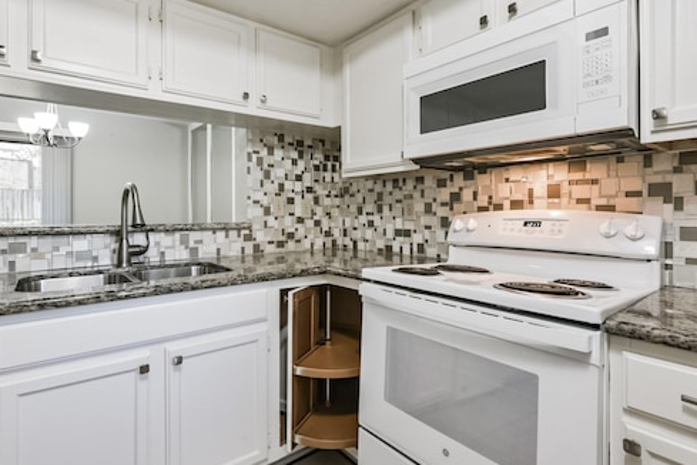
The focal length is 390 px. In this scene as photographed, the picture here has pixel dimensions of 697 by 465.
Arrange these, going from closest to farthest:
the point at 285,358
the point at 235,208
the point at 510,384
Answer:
the point at 510,384 < the point at 285,358 < the point at 235,208

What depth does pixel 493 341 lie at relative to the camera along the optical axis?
116 centimetres

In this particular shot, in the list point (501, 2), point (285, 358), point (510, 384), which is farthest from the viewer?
point (285, 358)

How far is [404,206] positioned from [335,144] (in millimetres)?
709

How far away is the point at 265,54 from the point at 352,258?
1.14m

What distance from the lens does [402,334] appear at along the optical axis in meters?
1.43

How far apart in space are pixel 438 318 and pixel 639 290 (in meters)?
0.62

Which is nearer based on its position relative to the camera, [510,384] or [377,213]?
[510,384]

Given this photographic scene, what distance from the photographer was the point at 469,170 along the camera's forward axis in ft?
6.37

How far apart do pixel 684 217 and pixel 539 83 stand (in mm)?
633

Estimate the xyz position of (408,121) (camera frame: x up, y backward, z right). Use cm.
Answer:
(49, -174, 26)

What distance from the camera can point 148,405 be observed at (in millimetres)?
1330

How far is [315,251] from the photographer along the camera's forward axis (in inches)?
98.0

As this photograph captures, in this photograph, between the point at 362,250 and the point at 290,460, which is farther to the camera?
the point at 362,250

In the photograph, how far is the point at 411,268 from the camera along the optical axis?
158 cm

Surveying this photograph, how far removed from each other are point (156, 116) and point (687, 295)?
2277 millimetres

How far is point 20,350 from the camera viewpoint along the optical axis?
1063mm

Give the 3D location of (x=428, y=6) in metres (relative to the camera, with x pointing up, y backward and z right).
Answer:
(1.01, -1.73, 0.35)

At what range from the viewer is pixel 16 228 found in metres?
1.49

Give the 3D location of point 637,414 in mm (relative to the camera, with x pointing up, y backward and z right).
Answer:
(-412, -989, 652)

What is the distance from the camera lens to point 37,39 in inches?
50.6

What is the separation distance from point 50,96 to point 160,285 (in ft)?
3.36

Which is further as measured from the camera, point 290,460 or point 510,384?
point 290,460
